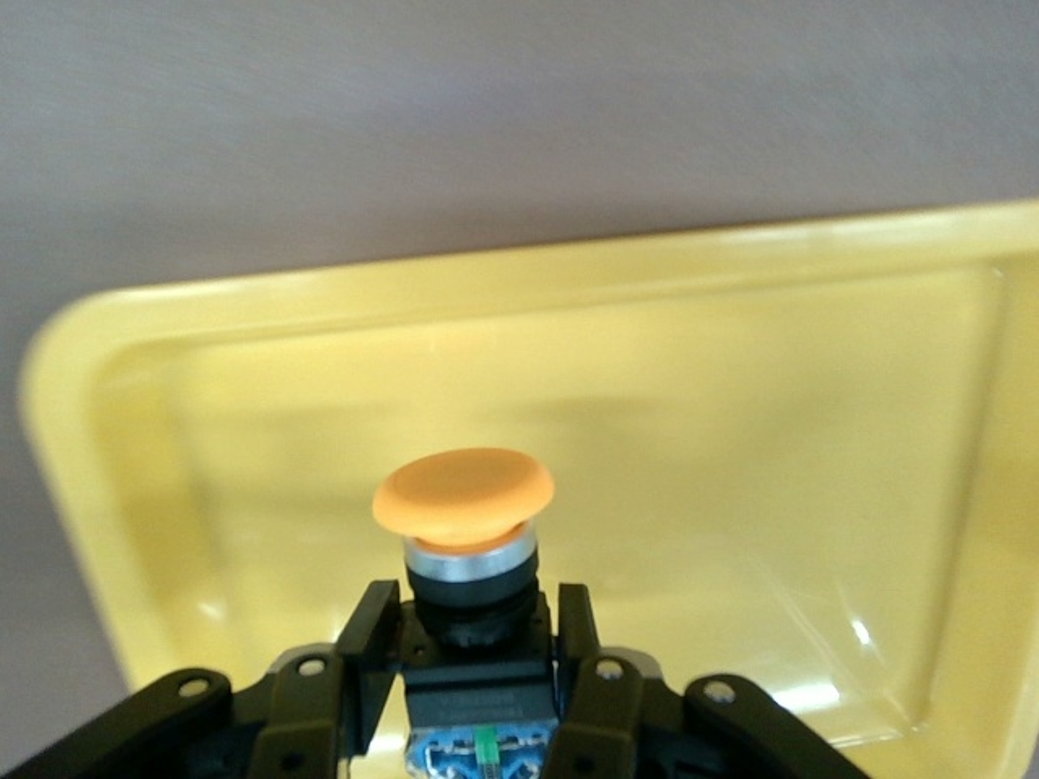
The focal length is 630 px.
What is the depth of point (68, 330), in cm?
16.1
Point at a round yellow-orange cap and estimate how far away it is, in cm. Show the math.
Location: (456, 499)
Endpoints: (374, 513), (552, 486)
Size in the image = √((552 - 374)² + (513 - 486)²) = 180 px
Actual size ≈ 3.9 cm
Distance from the camera = focal length · actual size / size in the image = 630 · 3.9 / 180 = 13.7 cm
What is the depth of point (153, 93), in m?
0.17
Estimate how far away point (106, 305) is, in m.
0.16
